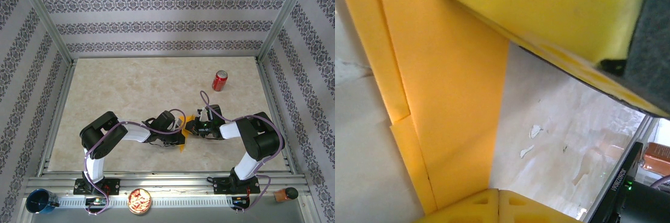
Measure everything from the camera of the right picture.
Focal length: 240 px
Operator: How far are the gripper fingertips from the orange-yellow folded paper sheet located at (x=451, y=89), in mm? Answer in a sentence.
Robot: The orange-yellow folded paper sheet located at (x=451, y=89) lies roughly 51 mm from the fingertips.
